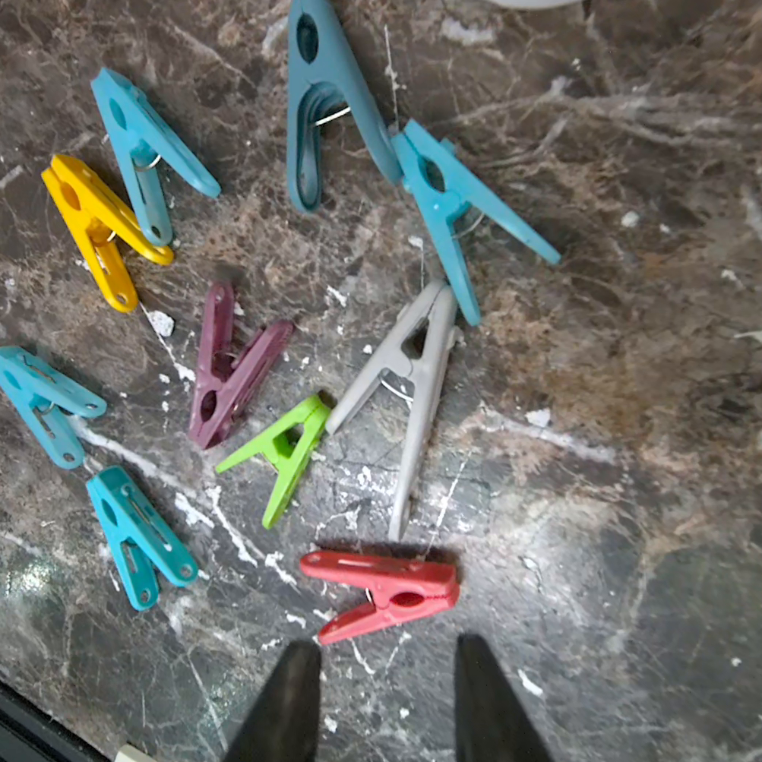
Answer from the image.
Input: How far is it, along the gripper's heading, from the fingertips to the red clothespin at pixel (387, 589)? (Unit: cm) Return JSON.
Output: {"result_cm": 6.0}
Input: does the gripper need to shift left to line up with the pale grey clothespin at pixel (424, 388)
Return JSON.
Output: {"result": false}
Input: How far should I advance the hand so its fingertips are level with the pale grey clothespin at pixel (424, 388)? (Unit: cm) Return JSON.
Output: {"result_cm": 7.2}
